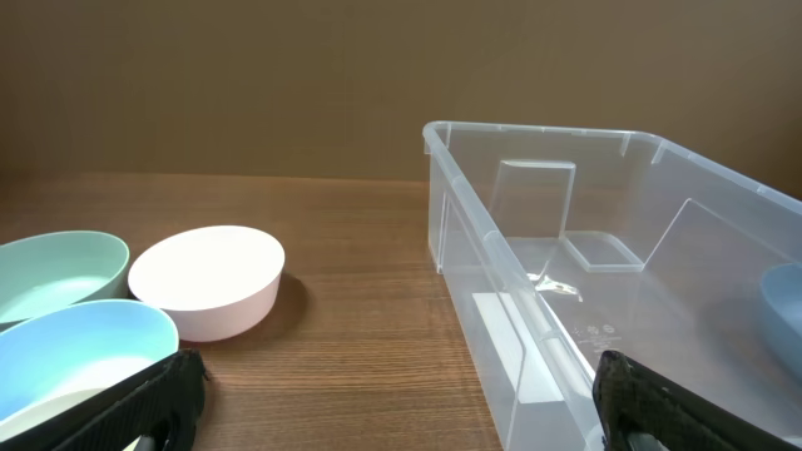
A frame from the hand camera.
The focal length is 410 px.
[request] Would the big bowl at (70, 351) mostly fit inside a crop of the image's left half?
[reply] yes
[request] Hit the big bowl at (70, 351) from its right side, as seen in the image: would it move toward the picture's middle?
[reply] no
